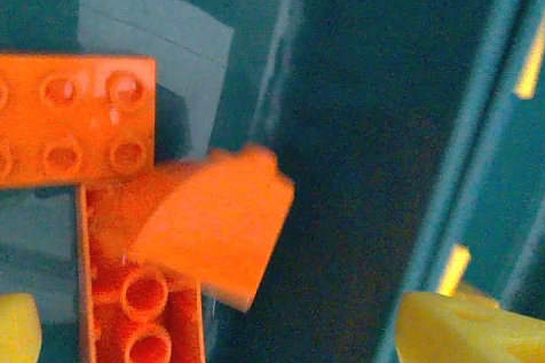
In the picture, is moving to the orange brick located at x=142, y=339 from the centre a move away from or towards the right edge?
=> away from
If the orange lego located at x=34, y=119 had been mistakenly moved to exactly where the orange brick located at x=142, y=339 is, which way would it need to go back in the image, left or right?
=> left
